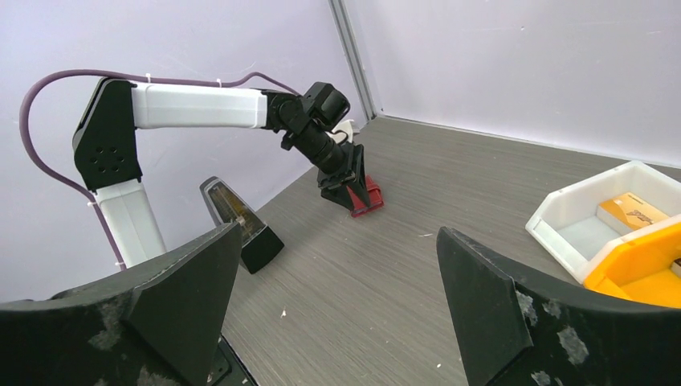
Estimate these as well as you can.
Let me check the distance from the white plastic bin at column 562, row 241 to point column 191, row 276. Estimated: 0.532 m.
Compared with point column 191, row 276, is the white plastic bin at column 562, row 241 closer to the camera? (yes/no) no
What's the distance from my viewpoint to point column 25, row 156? The camera is 0.623 m from point column 25, row 156.
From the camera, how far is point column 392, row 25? Around 0.861 m.
